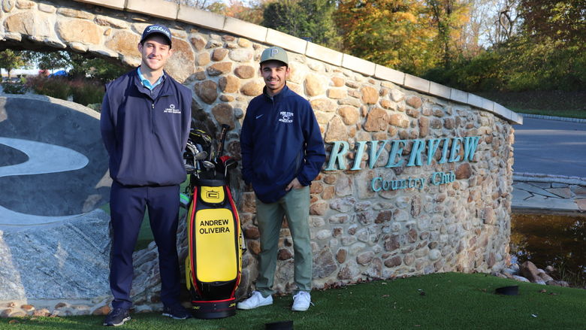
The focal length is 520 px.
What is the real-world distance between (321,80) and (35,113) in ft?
12.0

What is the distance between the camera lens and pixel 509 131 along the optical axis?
7414 mm

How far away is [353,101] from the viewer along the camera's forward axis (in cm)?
514

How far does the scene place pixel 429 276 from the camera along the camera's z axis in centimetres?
573

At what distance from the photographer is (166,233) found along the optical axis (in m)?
3.91

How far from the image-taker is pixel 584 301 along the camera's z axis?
4699mm

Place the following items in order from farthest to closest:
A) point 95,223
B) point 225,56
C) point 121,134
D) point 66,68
point 66,68, point 95,223, point 225,56, point 121,134

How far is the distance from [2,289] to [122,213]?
5.55ft

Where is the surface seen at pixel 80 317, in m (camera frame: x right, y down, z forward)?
(-1.66, 1.19, 4.07)

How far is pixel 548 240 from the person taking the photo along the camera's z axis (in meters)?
8.73

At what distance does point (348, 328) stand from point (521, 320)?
1385 mm

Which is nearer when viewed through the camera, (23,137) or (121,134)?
(121,134)

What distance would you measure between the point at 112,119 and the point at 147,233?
3538 millimetres

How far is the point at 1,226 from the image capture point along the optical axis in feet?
18.2

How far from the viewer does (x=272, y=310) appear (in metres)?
4.23

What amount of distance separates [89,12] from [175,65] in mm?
825

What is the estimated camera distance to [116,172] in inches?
145

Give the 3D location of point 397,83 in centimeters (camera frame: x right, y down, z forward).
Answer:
(109, -84, 542)

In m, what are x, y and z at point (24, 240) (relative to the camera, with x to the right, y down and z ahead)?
(-2.62, 0.74, 5.09)

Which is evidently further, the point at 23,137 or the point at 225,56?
the point at 23,137

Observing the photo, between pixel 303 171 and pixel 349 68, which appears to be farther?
pixel 349 68

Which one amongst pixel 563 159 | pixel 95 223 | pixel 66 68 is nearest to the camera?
pixel 95 223

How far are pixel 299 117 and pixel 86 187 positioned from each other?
12.3ft
